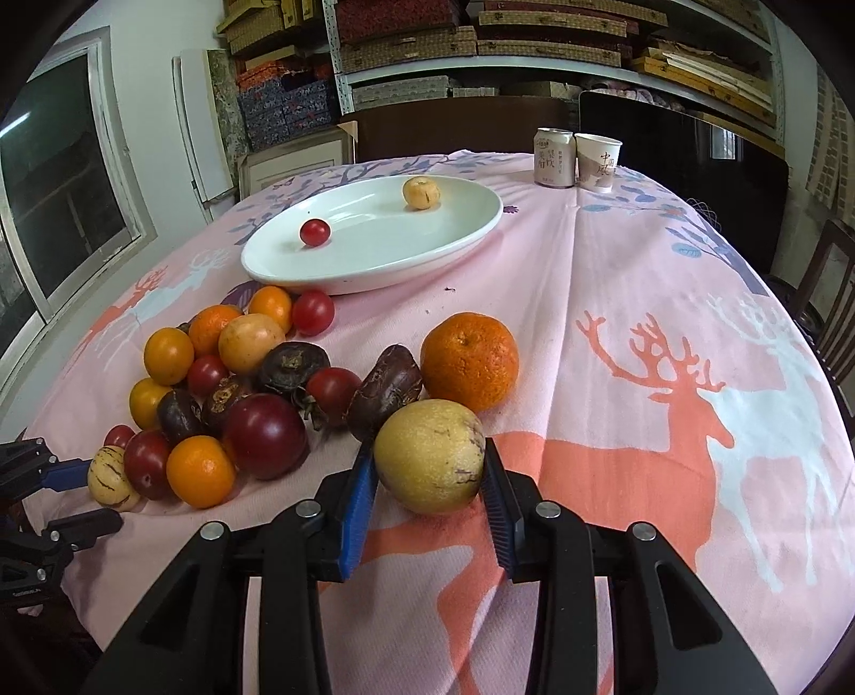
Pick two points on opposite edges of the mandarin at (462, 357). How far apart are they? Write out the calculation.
Actual span ≈ 4.6 cm
Edge pixels: (422, 343), (517, 377)
Span in the image = √((517 - 422)² + (377 - 343)²) = 101 px
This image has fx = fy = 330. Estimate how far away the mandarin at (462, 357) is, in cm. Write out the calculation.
Distance from the camera = focal length · actual span / span in the image = 330 · 4.6 / 101 = 15.0 cm
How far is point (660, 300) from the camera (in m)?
0.20
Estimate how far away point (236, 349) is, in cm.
17.3
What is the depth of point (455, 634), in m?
0.08
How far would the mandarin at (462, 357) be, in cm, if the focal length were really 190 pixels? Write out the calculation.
Distance from the camera = focal length · actual span / span in the image = 190 · 4.6 / 101 = 8.7 cm
